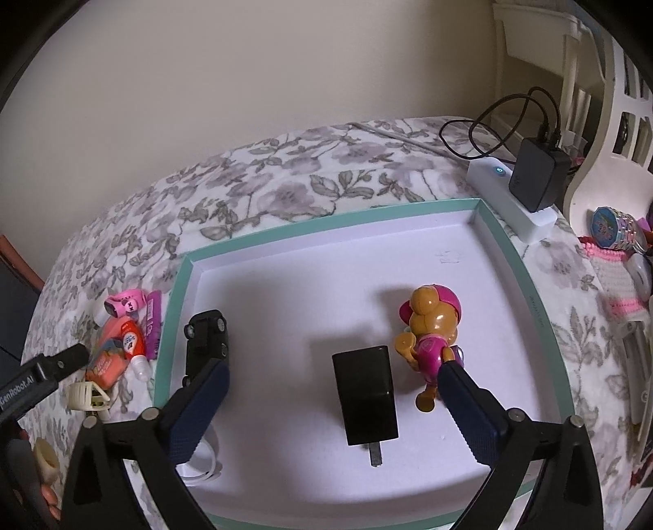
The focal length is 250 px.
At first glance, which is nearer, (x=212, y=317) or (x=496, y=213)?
(x=212, y=317)

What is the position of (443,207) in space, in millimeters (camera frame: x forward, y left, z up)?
(203, -101, 72)

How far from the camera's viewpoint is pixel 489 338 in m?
0.157

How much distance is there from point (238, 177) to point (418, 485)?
0.419 metres

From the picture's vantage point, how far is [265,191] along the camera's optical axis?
0.986 ft

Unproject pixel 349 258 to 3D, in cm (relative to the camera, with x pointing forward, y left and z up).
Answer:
(21.6, -1.6, 2.5)

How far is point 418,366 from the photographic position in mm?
130

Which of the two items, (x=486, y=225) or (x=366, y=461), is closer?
(x=366, y=461)

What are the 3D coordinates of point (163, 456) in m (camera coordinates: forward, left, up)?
(0.044, 0.045, -0.045)

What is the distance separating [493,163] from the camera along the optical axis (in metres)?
0.222

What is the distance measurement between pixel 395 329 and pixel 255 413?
11.9 cm

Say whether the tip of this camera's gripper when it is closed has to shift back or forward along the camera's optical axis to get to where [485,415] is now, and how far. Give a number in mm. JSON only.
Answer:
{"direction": "back", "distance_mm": 66}

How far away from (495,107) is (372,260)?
477mm

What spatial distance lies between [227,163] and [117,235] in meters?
0.275

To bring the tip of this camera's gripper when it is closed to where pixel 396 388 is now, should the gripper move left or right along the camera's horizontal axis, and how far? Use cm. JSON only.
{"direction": "right", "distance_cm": 4.2}

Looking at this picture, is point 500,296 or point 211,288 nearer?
point 500,296

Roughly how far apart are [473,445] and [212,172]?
483mm

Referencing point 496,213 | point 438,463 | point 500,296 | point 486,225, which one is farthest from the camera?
point 496,213

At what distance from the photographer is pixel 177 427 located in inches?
2.37

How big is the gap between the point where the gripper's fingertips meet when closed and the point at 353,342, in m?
0.050

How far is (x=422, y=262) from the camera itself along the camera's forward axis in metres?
0.202

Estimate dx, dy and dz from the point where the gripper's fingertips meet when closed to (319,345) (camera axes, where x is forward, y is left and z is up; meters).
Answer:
(0.051, 0.010, -0.006)

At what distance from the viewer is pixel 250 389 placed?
0.557ft

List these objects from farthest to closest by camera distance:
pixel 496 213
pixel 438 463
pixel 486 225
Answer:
1. pixel 496 213
2. pixel 486 225
3. pixel 438 463

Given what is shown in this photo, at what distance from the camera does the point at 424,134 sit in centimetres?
32.6

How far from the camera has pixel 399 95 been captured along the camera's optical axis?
1.200ft

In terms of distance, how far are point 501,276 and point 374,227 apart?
0.122m
